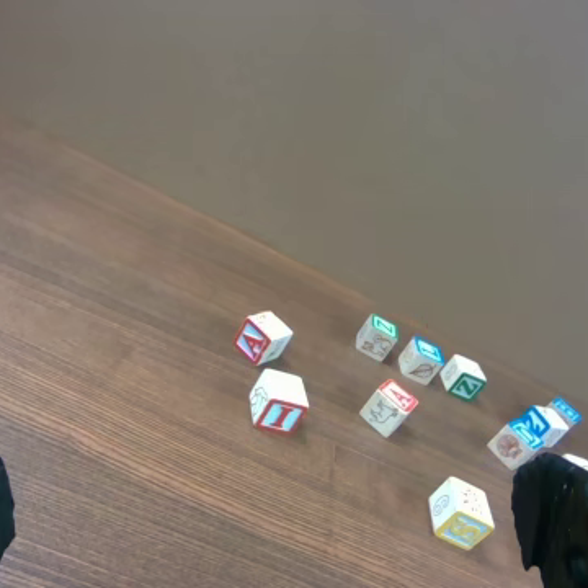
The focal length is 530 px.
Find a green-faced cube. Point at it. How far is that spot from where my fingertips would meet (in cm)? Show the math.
Where the fingertips would meet: at (267, 483), depth ~ 9.5 cm
Green-faced cube: at (461, 374), depth ~ 52.5 cm
Forward = object depth - fingertip depth = 52.5 - 9.5 = 43.0 cm
Right of the fingertips ~ 18.7 cm
Down from the fingertips ~ 4.5 cm
Straight-line distance = sqrt(forward**2 + right**2 + down**2) = sqrt(43.0**2 + 18.7**2 + 4.5**2) = 47.1 cm
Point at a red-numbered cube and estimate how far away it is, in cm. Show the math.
Position in the image: (276, 394)
Opposite edges: (279, 371), (279, 432)
Size in the image = 432 - 371 = 61 px
Physical size ~ 4.1 cm
Distance = focal length * physical size / size in the image = 530 * 4.1 / 61 = 35.6 cm
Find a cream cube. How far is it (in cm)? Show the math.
Position in the image: (461, 515)
Opposite edges: (448, 540), (474, 487)
Size in the image = sqrt((474 - 448)**2 + (540 - 487)**2) = 59 px
Physical size ~ 3.9 cm
Distance = focal length * physical size / size in the image = 530 * 3.9 / 59 = 35.0 cm
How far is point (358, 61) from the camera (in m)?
0.531
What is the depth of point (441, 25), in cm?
50.7
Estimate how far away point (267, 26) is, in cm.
52.8
